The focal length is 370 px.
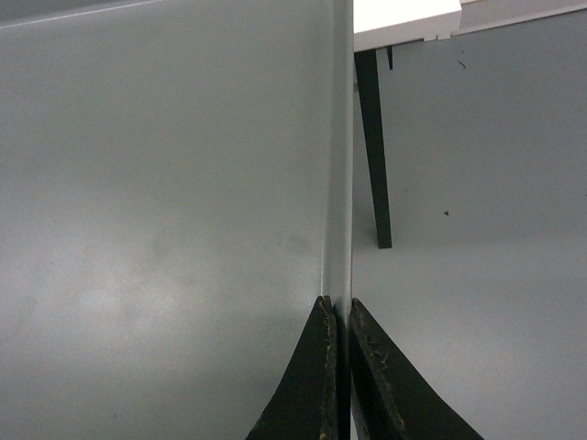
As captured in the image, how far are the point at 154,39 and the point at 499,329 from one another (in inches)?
37.00

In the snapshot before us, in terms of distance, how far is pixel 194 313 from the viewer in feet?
0.37

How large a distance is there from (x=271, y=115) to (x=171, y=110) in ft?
0.14

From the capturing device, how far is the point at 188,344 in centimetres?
11.1

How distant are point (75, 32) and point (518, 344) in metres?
0.98

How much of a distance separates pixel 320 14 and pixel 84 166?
0.11 metres

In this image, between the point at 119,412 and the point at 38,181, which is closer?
the point at 119,412

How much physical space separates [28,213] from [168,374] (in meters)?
0.09

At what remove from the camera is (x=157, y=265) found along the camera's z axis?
0.399 ft

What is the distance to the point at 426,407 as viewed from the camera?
2.50 inches

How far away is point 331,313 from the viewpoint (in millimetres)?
89

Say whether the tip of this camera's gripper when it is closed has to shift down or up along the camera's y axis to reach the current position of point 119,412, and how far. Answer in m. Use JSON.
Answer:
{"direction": "down", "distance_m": 0.031}

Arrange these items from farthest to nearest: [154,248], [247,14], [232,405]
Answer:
1. [247,14]
2. [154,248]
3. [232,405]

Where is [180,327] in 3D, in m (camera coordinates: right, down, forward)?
(-0.037, 0.031, 0.113)

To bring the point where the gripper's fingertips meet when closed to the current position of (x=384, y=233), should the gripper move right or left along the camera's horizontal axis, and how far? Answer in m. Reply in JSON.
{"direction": "right", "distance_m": 0.208}

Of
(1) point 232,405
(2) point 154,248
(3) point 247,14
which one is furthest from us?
(3) point 247,14

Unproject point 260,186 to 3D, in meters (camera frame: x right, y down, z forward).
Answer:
(-0.014, -0.014, 0.126)

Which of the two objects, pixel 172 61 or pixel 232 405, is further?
pixel 172 61

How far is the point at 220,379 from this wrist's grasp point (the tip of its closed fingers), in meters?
0.04

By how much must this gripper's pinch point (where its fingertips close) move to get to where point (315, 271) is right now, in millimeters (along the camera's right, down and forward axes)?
(-5, -10, 7)

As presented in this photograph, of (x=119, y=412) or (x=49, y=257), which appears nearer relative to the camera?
(x=119, y=412)

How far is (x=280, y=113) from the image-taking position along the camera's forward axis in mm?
136

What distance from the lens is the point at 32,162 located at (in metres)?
0.15

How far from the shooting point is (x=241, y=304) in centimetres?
11.1

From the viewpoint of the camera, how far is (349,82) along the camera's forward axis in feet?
0.41

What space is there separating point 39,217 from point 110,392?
7.4 cm

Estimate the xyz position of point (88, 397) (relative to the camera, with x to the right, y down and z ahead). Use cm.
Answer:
(-6.4, 5.1, 11.1)
